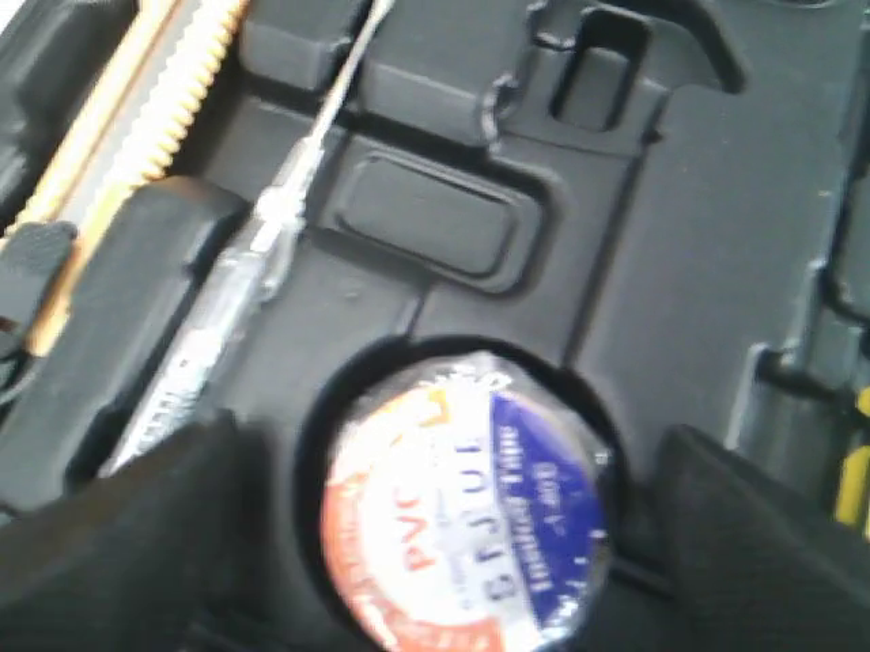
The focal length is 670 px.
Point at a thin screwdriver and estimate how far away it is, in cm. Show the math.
Position in the image: (260, 258)
Edge pixels: (244, 229), (292, 258)
Size in pixels = √((292 - 244)² + (258 - 229)²) = 56 px
True size ≈ 1.2 cm
Distance = focal length · true size / size in pixels = 670 · 1.2 / 56 = 14.4 cm
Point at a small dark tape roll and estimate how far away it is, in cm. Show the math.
Position in the image: (468, 496)
Edge pixels: (321, 501), (602, 501)
Size in pixels = 602 - 321 = 281 px
True size ≈ 4.8 cm
Distance = focal length · true size / size in pixels = 670 · 4.8 / 281 = 11.4 cm
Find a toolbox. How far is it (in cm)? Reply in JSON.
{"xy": [708, 204], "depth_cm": 14.3}
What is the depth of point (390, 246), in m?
0.149
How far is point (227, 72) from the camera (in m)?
0.164
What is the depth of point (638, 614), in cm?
12.1
